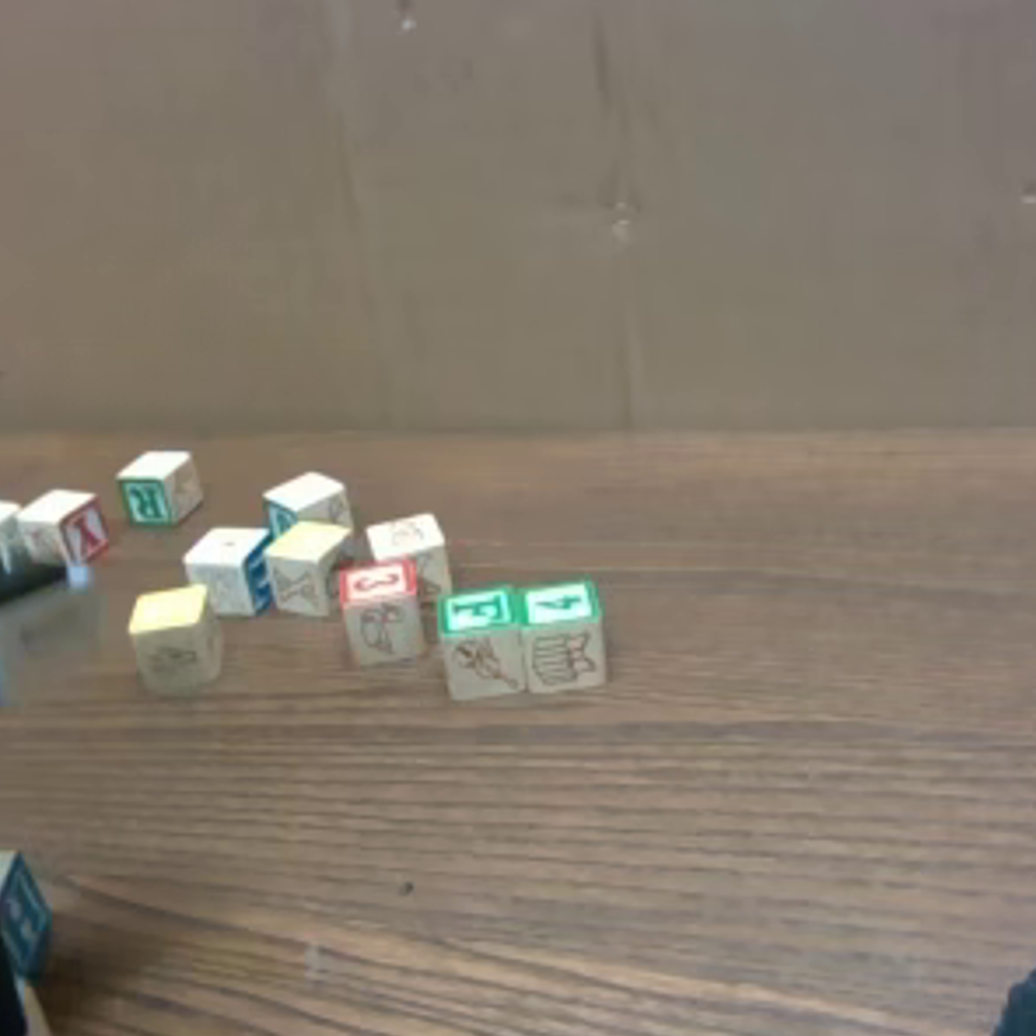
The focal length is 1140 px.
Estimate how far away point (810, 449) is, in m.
0.587
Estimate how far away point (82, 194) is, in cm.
68.6
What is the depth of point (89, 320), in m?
0.734
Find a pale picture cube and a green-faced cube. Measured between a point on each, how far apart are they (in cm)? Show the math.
Pale picture cube: at (383, 614), depth ≈ 45.7 cm
Green-faced cube: at (484, 649), depth ≈ 42.6 cm
Difference in the image plane ≈ 4.2 cm
Depth difference = 45.7 - 42.6 = 3.1 cm
Distance = √(difference in the image plane² + depth difference²) = √(4.2² + 3.1²) = 5.2 cm
